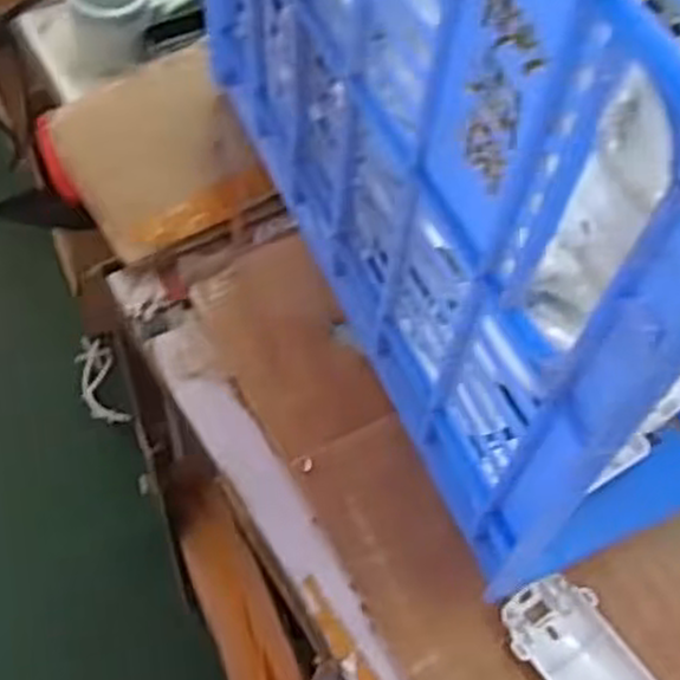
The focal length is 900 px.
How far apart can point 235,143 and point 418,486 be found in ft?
0.906

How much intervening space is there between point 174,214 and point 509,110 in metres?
0.320

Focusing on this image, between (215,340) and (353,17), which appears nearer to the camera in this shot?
(353,17)

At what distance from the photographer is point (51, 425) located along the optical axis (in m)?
1.425

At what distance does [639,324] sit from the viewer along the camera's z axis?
0.952ft

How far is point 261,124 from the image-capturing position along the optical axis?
58.6cm

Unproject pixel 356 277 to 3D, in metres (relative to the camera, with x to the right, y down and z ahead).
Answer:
(0.009, -0.034, 0.522)

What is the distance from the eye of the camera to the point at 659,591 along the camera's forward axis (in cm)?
49.2

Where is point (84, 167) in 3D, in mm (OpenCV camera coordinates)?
(-171, -114, 612)

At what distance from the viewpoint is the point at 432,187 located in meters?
0.399

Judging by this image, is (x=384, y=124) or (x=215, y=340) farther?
(x=215, y=340)

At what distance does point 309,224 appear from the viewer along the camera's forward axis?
1.839ft

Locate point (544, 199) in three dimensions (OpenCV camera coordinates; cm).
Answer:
(7.2, -4.9, 32.6)

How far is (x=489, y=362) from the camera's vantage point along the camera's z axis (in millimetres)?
409

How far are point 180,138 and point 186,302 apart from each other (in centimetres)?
12.5

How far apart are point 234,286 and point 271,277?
0.95 inches

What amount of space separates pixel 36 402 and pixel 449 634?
3.634 ft

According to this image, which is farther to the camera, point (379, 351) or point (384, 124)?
point (379, 351)

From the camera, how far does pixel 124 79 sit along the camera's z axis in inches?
25.45

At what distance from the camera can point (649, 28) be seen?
25.4 centimetres

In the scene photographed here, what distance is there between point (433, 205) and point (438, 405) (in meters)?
0.110
